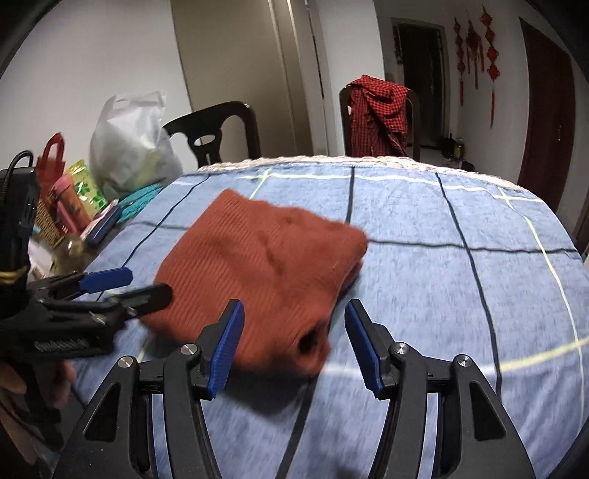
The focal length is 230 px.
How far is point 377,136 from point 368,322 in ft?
3.475

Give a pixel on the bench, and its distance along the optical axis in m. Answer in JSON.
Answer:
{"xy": [460, 295], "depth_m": 0.177}

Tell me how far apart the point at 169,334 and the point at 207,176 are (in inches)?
16.19

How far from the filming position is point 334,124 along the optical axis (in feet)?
4.149

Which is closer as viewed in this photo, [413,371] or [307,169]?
[413,371]

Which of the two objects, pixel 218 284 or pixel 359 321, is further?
pixel 218 284

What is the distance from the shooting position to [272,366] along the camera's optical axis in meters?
0.127

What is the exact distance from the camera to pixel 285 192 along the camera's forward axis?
0.371 metres

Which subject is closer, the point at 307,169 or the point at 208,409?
the point at 208,409

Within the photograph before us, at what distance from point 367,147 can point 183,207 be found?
0.892m

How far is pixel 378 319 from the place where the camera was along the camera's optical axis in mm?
180

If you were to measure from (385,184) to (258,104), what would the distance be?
83.7 cm

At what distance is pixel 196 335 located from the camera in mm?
152

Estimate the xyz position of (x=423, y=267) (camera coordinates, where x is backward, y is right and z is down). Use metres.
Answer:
(-0.212, 0.139, 0.023)

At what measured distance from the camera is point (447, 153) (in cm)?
239.7

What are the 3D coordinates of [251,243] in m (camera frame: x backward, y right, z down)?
(-0.231, -0.042, -0.004)

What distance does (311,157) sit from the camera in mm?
524

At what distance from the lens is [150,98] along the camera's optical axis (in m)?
0.532
